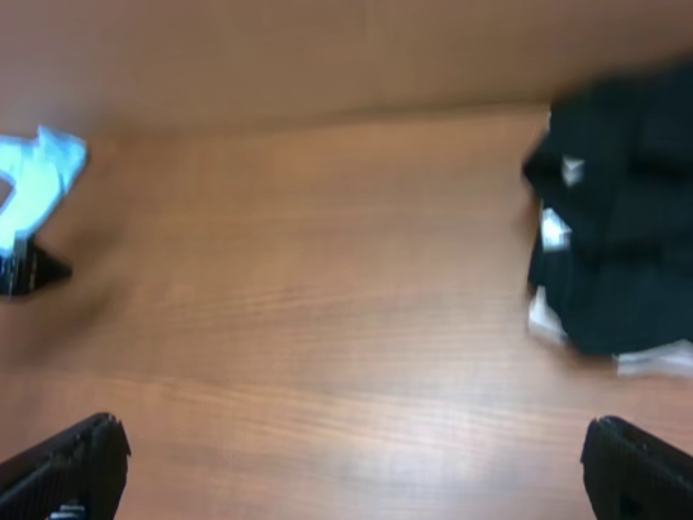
- What's the z-distance of the surface at [461, 159] from the camera?
- around 61.4 centimeters
- What's the depth to the surface at [671, 26]?
- around 49.4 centimeters
- i need the depth for the surface at [59, 471]
- around 7.4 centimeters
- Which is nearer to us in this shot, the surface at [427, 412] or the surface at [690, 484]?
- the surface at [690, 484]
- How far back from the lens is the surface at [164, 371]?
- around 60.2 centimeters
- Please give distance of the surface at [461, 159] from the surface at [427, 412].
- around 31.1 centimeters
- So how far away from us is the surface at [427, 79] in this picture?
- around 59.9 centimeters
